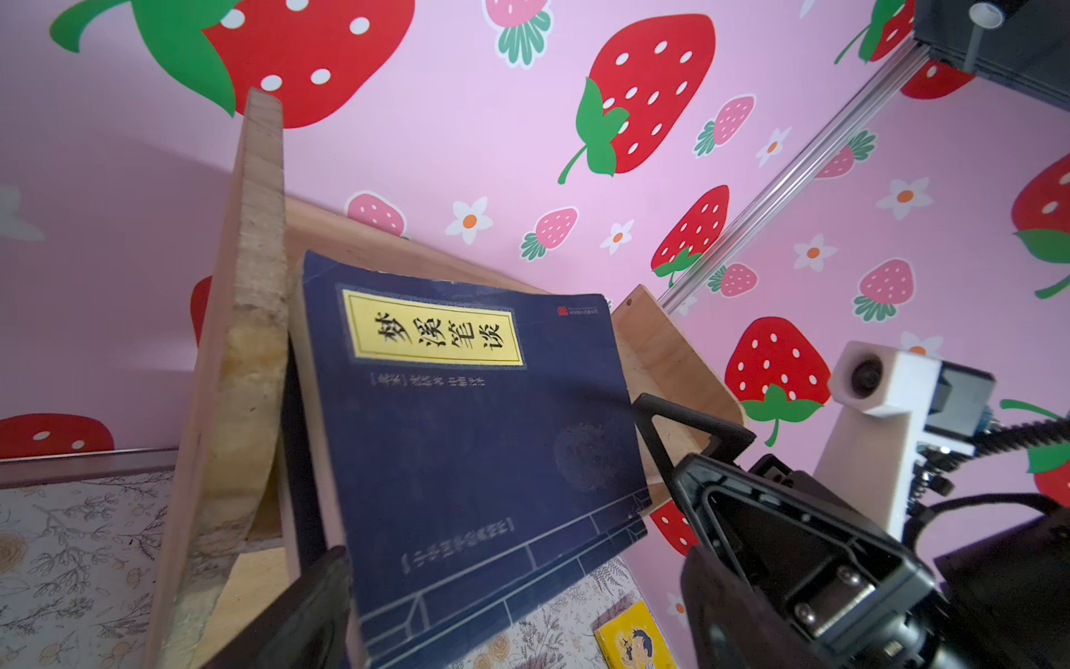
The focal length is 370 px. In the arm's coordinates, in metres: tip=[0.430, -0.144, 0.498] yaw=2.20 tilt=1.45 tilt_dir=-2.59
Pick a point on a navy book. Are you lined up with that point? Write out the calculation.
Navy book: pixel (473, 428)
Where the gripper would land if it went straight down: (430, 645)
Gap right in the image: about -0.002 m
Gap up in the image: about 0.070 m
Image right, in the arm's axes = (cos(yaw), sin(yaw)) = (cos(2.20), sin(2.20)) = (-0.589, 0.808)
Image up, in the arm's axes = (-sin(yaw), cos(yaw)) = (-0.808, -0.589)
Move = gap right * image right + gap up * image up = -0.002 * (-0.589, 0.808) + 0.070 * (-0.808, -0.589) = (-0.055, -0.043) m
Goal = tip + move = (0.430, -0.144) + (-0.055, -0.043) = (0.375, -0.187) m
Length of the move = sqrt((-0.055)^2 + (-0.043)^2) = 0.070 m
Lined up (within 0.02 m)? 0.070 >= 0.02, so no
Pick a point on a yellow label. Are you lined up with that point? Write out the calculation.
Yellow label: pixel (407, 330)
Where the gripper would land if it went straight down: (430, 645)
Gap right in the image: about -0.044 m
Gap up in the image: about 0.094 m
Image right, in the arm's axes = (cos(yaw), sin(yaw)) = (cos(2.20), sin(2.20)) = (-0.589, 0.808)
Image up, in the arm's axes = (-sin(yaw), cos(yaw)) = (-0.808, -0.589)
Move = gap right * image right + gap up * image up = -0.044 * (-0.589, 0.808) + 0.094 * (-0.808, -0.589) = (-0.050, -0.091) m
Goal = tip + move = (0.430, -0.144) + (-0.050, -0.091) = (0.380, -0.235) m
Length of the move = sqrt((-0.050)^2 + (-0.091)^2) = 0.104 m
Lined up (within 0.02 m)? 0.104 >= 0.02, so no
